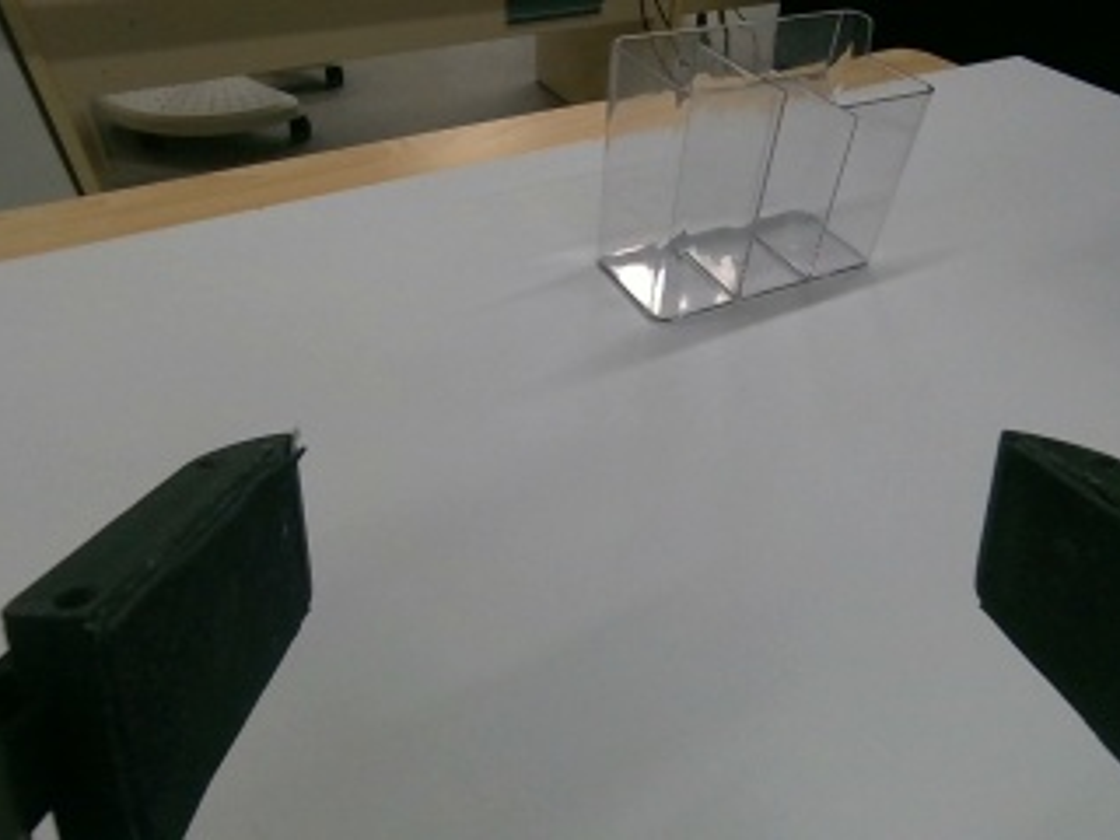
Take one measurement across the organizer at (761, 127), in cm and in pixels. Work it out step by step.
True span ~ 13.2 cm
Opposite edges: (605, 182), (907, 148)
Span in the image = sqrt((907 - 605)**2 + (182 - 148)**2) = 304 px
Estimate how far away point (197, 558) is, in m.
0.070
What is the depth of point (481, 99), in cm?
198.5
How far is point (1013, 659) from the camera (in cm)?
21.7
